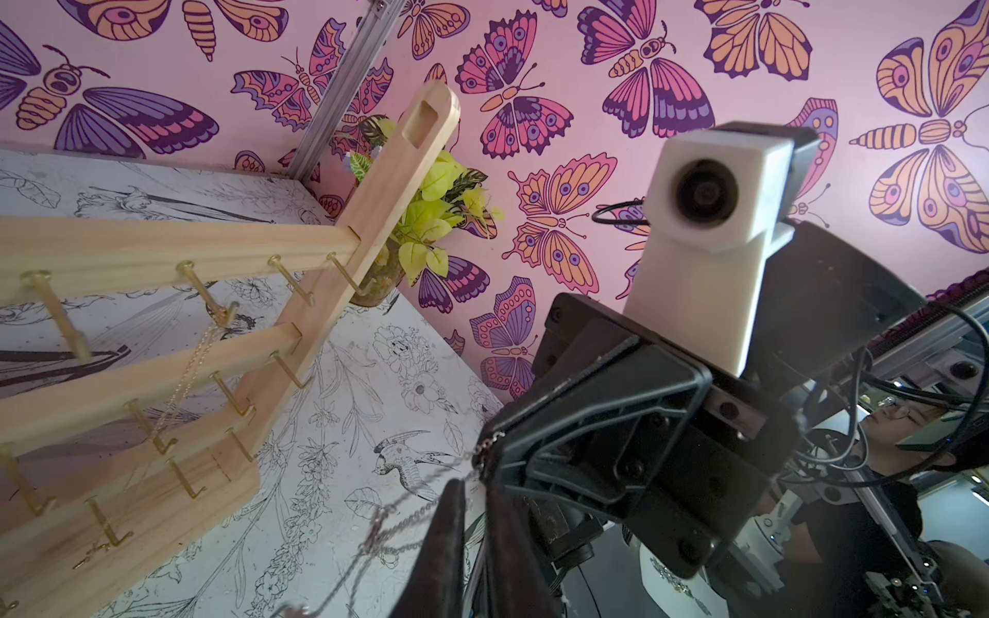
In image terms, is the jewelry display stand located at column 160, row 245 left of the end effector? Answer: Yes
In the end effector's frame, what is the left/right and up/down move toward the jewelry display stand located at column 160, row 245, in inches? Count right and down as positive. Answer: [-4.8, -1.8]
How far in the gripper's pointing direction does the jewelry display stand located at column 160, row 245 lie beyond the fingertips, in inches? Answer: 2.6
